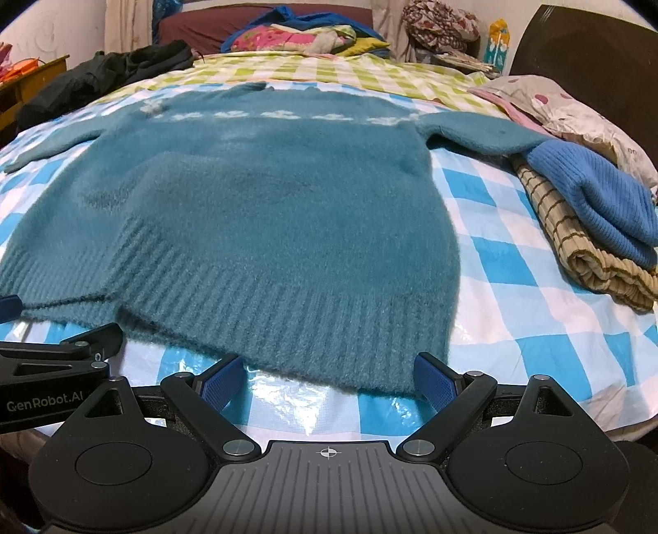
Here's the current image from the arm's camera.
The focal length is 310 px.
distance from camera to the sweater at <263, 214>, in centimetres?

about 22.2 cm

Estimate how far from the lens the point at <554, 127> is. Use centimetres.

about 53.3 cm

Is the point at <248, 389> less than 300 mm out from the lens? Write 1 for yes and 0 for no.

1

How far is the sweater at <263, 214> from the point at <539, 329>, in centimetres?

about 22.4 cm

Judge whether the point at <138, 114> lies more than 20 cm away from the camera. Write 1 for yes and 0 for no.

1

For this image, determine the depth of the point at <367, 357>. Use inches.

about 6.3 in

